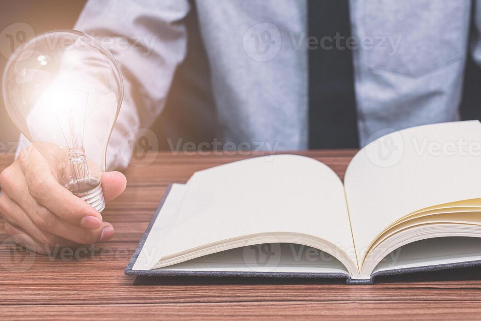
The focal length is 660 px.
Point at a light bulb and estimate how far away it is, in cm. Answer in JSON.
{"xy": [66, 105], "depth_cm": 46.6}
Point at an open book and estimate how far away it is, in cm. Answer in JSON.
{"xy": [356, 213], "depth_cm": 43.4}
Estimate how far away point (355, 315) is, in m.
0.37
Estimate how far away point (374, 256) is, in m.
0.39
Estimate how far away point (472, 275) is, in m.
0.40
